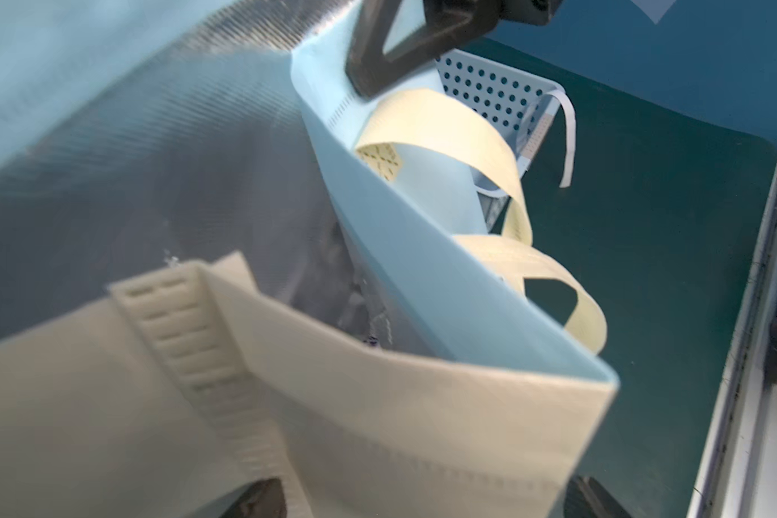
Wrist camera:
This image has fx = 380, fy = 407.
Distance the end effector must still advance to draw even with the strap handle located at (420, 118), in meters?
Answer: 0.099 m.
